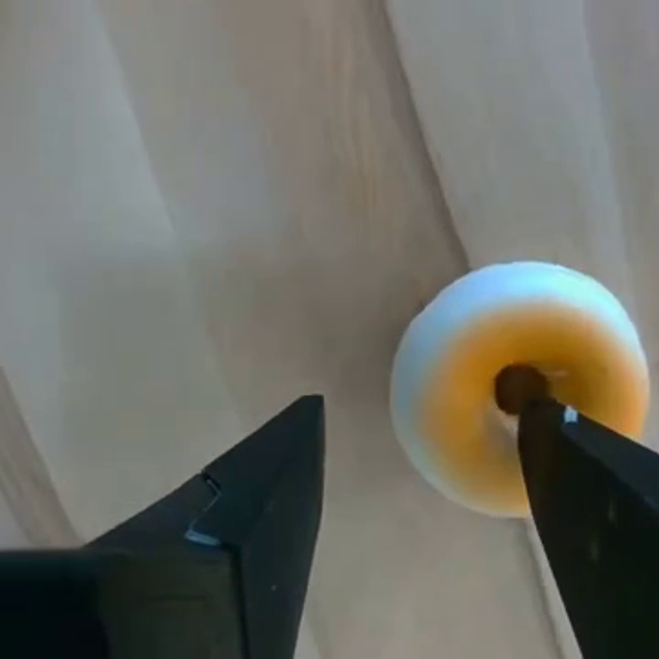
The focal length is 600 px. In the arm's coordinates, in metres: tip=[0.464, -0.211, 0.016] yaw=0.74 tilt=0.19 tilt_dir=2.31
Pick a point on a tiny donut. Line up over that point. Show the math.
Tiny donut: pixel (522, 388)
Where the gripper would land: (434, 425)
Offset right in the image: about 0.017 m
Offset up in the image: about 0.006 m
Image right, in the arm's axes = (cos(yaw), sin(yaw)) = (cos(0.74), sin(0.74)) = (0.738, 0.674)
Image up, in the arm's axes = (-sin(yaw), cos(yaw)) = (-0.674, 0.738)
Move = offset right * image right + offset up * image up = 0.017 * (0.738, 0.674) + 0.006 * (-0.674, 0.738) = (0.009, 0.016) m
New position = tip + move = (0.464, -0.211) + (0.009, 0.016) = (0.473, -0.195) m
Distance to move = sqrt(0.009^2 + 0.016^2) = 0.018 m
Lined up before the move (within 0.02 m)? 0.018 < 0.02, so yes
